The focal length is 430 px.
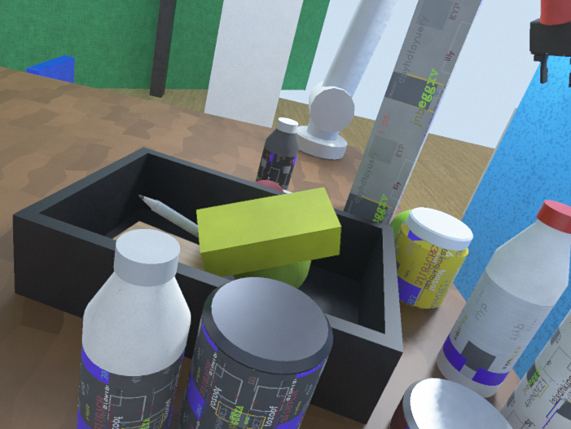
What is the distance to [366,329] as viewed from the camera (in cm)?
30.3

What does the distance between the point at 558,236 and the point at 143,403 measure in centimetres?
31.0

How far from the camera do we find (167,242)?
0.687 feet

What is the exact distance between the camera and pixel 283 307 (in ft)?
0.799

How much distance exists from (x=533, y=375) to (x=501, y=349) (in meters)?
0.029

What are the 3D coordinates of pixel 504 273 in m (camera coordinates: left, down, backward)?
(-0.173, 0.047, -0.344)

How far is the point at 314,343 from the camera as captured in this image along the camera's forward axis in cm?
22.5

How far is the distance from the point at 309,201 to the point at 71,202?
0.205 meters

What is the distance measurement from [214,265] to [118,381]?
141 millimetres

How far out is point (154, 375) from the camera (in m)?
0.212

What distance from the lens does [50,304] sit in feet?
1.120

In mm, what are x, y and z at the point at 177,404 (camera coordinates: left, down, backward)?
(75, 132, -297)

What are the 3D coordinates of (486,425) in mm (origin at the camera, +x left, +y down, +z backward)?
(-142, 149, -309)

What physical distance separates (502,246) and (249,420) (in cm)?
25.4

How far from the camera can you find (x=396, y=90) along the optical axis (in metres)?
0.442

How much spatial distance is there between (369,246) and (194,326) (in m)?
0.228

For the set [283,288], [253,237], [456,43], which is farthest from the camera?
[456,43]

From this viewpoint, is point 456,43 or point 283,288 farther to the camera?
point 456,43

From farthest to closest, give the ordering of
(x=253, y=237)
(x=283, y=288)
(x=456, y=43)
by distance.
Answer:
1. (x=456, y=43)
2. (x=253, y=237)
3. (x=283, y=288)

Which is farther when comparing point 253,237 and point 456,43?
point 456,43

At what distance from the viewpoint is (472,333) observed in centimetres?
36.9

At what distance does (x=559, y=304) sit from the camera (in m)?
0.807
